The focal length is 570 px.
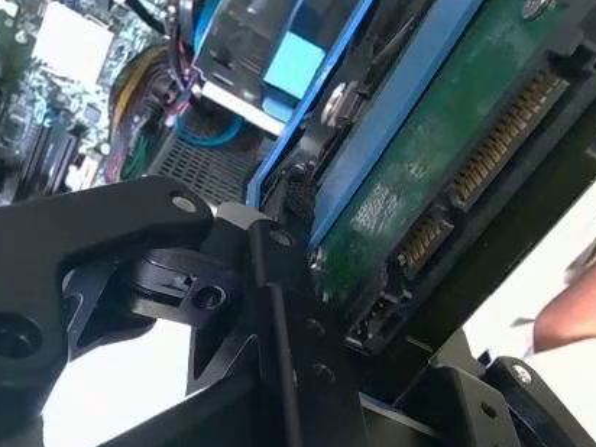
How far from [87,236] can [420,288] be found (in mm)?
55

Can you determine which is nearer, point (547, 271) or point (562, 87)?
point (562, 87)

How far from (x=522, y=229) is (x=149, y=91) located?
313mm

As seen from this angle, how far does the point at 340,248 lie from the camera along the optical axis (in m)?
0.123

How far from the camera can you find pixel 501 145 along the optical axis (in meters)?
0.091

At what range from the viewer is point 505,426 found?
90mm

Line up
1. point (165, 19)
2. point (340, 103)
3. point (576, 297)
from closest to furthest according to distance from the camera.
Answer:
point (340, 103)
point (165, 19)
point (576, 297)

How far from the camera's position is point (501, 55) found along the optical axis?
3.84 inches

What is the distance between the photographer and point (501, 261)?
95mm

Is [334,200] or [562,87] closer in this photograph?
[562,87]

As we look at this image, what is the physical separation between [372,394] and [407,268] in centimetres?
2.7

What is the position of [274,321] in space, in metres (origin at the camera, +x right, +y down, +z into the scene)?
(-0.004, 0.015, 0.085)

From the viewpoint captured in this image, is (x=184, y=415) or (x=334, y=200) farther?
(x=334, y=200)

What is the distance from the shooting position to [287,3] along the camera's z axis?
27.7 cm

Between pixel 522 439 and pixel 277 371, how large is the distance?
0.193ft

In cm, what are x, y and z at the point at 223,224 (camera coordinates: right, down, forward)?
(-1.5, 0.0, 11.6)

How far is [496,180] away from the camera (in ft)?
0.297

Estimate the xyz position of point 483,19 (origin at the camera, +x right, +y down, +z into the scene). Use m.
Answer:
(0.035, -0.038, 0.107)

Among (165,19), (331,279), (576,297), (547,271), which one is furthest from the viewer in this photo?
(576,297)

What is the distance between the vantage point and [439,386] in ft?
0.330

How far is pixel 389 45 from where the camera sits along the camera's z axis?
146 mm

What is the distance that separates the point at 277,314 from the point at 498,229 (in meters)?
0.038

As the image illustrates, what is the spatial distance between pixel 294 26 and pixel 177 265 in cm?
20.4
